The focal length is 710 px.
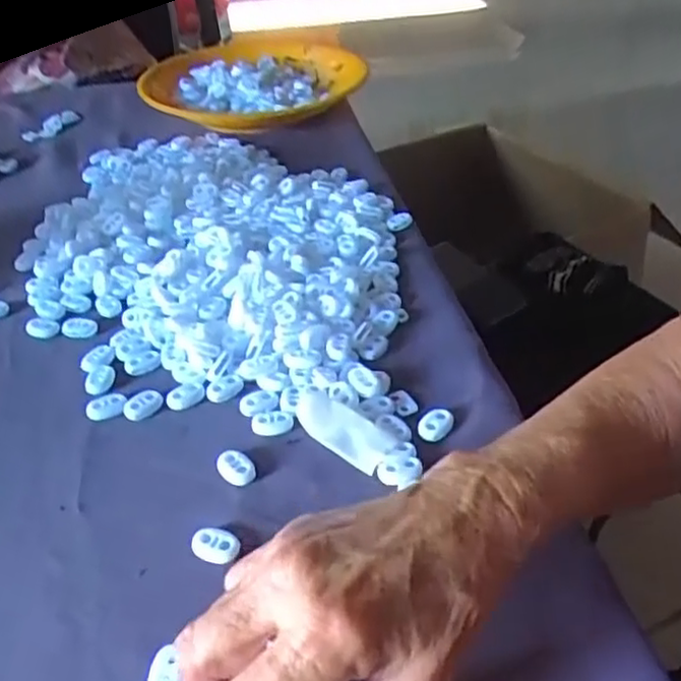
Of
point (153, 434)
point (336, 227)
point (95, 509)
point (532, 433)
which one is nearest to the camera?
point (532, 433)

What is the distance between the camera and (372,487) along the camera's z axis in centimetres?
35.4

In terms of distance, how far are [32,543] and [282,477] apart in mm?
122

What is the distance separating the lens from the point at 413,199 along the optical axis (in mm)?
1347

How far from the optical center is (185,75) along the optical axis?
0.76 meters

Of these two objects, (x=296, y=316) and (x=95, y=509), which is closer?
(x=95, y=509)

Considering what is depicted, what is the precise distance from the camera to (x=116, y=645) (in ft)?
0.95

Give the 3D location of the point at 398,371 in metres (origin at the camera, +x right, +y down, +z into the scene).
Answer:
(0.035, 0.018, 0.418)

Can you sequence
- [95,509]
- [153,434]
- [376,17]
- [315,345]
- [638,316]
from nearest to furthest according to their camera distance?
1. [95,509]
2. [153,434]
3. [315,345]
4. [638,316]
5. [376,17]

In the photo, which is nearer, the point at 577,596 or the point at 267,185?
the point at 577,596

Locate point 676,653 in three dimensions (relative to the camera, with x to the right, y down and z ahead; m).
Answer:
(0.368, 0.343, 0.775)

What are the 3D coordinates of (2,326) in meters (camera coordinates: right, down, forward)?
(-0.223, -0.009, 0.466)

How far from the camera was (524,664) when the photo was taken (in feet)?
0.93

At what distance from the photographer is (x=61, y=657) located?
28.6 centimetres

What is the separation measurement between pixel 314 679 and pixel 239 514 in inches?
5.55

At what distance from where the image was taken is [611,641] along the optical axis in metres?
0.29

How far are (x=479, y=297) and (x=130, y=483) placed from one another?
1.352ft

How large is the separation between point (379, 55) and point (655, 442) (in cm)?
251.0

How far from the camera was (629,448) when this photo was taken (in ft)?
0.94

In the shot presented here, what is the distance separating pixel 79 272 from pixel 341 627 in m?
0.37

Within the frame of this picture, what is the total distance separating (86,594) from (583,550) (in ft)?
0.73

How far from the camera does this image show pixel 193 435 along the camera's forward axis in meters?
0.39

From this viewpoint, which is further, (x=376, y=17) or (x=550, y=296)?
(x=376, y=17)
